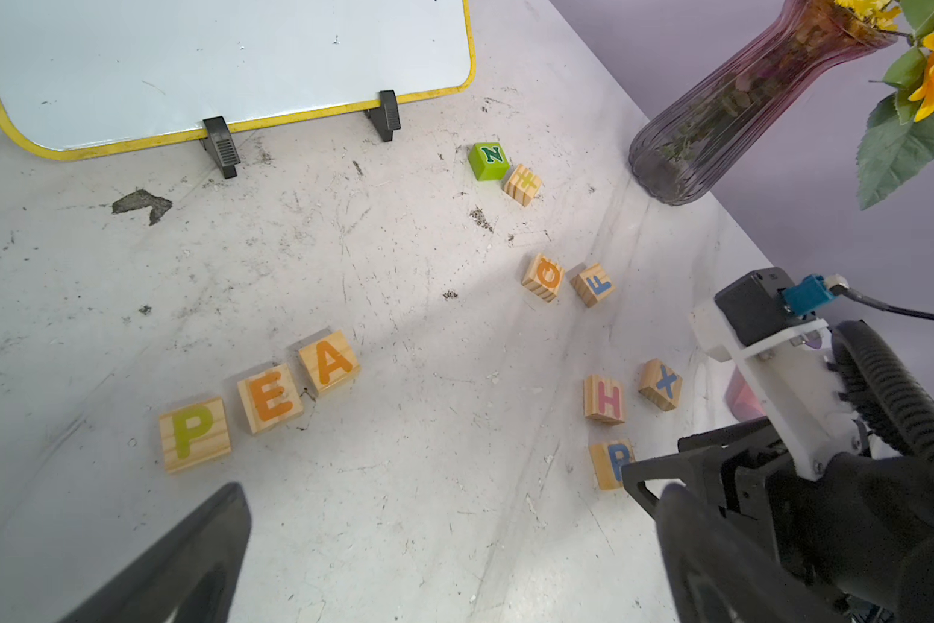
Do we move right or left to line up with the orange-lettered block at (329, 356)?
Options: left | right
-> left
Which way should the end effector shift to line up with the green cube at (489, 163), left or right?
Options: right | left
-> right
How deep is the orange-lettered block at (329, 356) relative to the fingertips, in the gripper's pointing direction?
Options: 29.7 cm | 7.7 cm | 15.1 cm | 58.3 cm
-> 15.1 cm
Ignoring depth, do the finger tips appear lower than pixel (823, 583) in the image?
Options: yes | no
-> no
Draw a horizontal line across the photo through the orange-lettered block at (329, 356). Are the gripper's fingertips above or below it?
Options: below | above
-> below
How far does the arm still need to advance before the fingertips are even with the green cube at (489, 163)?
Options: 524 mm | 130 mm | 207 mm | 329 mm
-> 329 mm
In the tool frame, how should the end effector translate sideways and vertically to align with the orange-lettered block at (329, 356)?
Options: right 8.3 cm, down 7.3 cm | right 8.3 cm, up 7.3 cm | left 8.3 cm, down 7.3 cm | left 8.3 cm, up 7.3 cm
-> left 8.3 cm, down 7.3 cm
